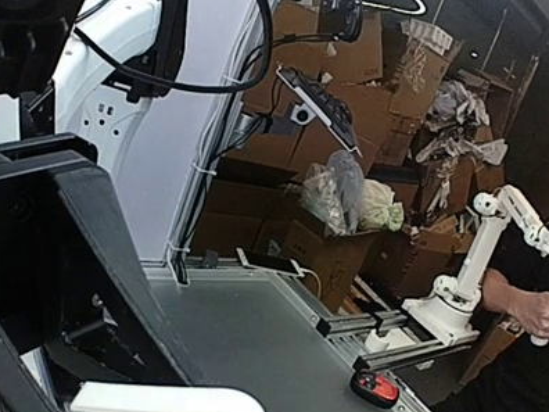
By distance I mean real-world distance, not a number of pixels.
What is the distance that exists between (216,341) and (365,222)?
1.595 m

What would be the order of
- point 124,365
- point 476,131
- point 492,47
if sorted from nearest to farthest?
point 124,365 < point 476,131 < point 492,47

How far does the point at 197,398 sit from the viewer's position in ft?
0.255

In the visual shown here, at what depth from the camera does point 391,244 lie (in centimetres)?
307.4

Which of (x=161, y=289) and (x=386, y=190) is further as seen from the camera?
(x=386, y=190)

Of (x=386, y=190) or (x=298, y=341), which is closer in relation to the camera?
(x=298, y=341)

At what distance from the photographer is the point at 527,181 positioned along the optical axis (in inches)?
168.57

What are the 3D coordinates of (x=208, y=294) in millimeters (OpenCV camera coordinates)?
(-116, 156, 811)

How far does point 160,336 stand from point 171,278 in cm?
73.0

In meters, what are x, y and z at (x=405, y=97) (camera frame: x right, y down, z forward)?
(0.838, -0.702, 2.888)

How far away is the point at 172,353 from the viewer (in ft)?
0.338

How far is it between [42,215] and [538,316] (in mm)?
886

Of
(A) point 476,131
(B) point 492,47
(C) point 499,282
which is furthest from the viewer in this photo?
(B) point 492,47

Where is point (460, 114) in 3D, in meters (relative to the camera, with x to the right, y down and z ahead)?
(1.341, -0.679, 3.174)

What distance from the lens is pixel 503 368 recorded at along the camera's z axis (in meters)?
0.879

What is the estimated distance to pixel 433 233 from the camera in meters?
3.137

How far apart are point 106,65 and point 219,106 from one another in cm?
43.0

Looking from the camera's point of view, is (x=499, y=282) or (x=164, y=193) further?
(x=499, y=282)

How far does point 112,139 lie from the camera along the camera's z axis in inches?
17.73

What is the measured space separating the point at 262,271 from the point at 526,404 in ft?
2.027

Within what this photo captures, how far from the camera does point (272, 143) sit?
2.290 m

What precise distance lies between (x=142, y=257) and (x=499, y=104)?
3.670m

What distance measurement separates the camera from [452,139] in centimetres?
322.9
